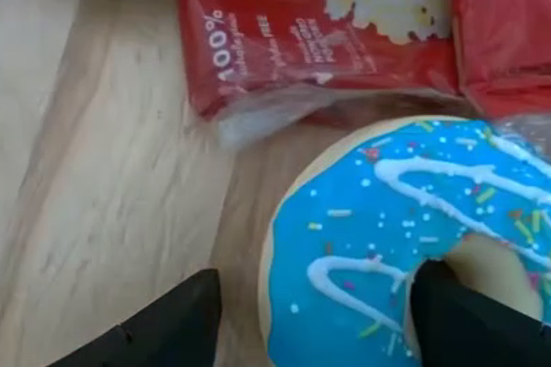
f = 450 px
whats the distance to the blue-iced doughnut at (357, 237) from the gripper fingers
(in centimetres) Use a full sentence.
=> The gap between the jaw tips and the blue-iced doughnut at (357, 237) is about 3.0 cm.
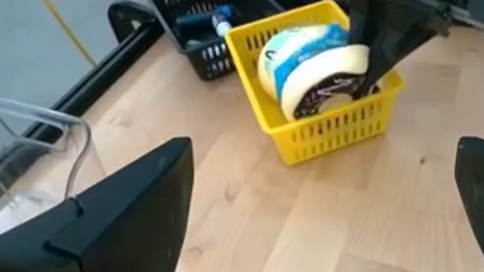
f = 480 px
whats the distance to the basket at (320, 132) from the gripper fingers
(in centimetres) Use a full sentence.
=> The gap between the jaw tips and the basket at (320, 132) is about 25.9 cm.
